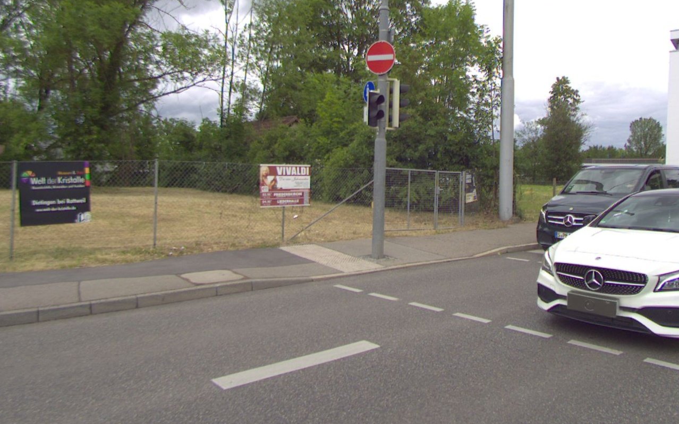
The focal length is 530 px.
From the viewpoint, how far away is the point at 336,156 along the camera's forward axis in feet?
57.8

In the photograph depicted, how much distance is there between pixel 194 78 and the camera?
24.7 metres

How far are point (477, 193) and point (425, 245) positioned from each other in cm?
520

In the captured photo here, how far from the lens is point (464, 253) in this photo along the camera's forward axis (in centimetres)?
1049

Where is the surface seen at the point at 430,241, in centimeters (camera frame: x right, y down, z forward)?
(202, 63, 1154)

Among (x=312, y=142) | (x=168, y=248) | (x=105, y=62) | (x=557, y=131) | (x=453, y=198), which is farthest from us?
(x=557, y=131)

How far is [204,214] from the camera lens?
49.4 feet

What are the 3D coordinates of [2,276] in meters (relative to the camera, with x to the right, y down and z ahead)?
(-4.59, 0.83, 7.62)

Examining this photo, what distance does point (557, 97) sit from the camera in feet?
239

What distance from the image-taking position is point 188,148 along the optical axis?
1290 inches

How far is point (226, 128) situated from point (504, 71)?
1770 cm

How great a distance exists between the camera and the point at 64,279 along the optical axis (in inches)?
294

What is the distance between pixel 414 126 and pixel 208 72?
12.6 m

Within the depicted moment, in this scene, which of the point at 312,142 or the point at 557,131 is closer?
the point at 312,142

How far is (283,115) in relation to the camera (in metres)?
29.3

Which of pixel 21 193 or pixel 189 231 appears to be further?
pixel 189 231

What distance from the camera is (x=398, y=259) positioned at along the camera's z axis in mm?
9516

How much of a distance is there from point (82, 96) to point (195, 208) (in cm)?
1096

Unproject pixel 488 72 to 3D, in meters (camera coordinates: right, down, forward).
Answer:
(4.43, -3.98, 15.20)

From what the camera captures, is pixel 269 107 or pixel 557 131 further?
pixel 557 131

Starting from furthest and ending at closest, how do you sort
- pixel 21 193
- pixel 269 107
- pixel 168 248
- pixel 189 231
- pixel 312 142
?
pixel 269 107
pixel 312 142
pixel 189 231
pixel 168 248
pixel 21 193

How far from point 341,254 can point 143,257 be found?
3.41 metres

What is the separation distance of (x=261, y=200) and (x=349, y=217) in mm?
5015
